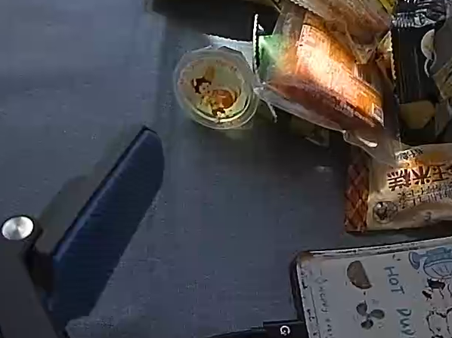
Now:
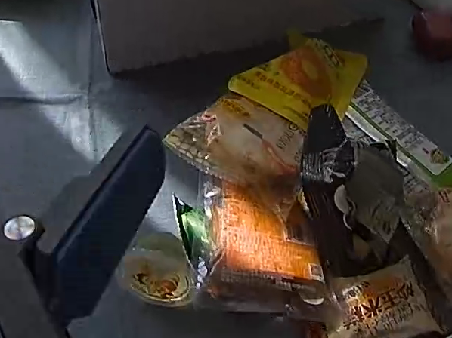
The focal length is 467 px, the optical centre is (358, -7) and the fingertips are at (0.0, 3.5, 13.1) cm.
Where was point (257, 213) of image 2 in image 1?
[334, 46]
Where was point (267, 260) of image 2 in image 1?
[336, 83]
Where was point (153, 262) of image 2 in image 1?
[219, 65]
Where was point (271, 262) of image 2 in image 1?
[339, 87]
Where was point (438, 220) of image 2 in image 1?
out of view
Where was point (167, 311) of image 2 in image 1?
[208, 131]
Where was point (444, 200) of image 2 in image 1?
out of view
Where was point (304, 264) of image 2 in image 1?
[368, 102]
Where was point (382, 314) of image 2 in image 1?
[429, 185]
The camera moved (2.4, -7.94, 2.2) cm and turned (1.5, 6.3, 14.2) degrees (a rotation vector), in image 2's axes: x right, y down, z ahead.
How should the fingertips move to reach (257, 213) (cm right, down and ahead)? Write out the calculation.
Match in image 1: (334, 46)
Lens distortion: too large to triangulate
Depth ~ 23.2 cm
Right of the camera ~ -5.6 cm
Down from the camera ~ 12.1 cm
From the fingertips = (right, down, depth) - fingertips = (-5.6, 12.1, 23.2) - (0.0, 3.5, 13.1) = (-5.6, 8.6, 10.1) cm
Is that point where the fingertips would close? no
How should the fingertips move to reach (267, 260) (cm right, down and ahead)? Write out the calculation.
Match in image 1: (336, 83)
Lens distortion: too large to triangulate
Depth ~ 20.6 cm
Right of the camera ~ -4.6 cm
Down from the camera ~ 13.6 cm
From the fingertips = (right, down, depth) - fingertips = (-4.6, 13.6, 20.6) - (0.0, 3.5, 13.1) = (-4.6, 10.1, 7.5) cm
Is that point where the fingertips would close? no
